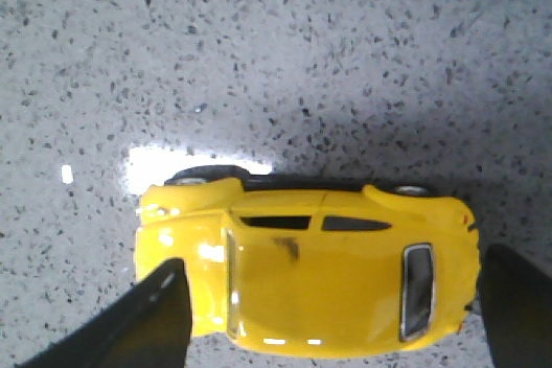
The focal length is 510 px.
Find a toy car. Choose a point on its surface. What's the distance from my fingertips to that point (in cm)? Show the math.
Where the fingertips would meet: pixel (344, 291), depth ≈ 11.7 cm
Toy car: pixel (305, 267), depth ≈ 13.4 cm
Ahead = object depth − fingertip depth = 13.4 − 11.7 = 1.7 cm
Right of the fingertips ≈ -1.0 cm
Down from the fingertips ≈ -0.2 cm
Total distance = √(ahead² + right² + down²) = √(1.7² + (-1.0)² + (-0.2)²) = 2.0 cm
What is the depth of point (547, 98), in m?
0.16
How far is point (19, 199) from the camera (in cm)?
17.8
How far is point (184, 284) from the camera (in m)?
0.11
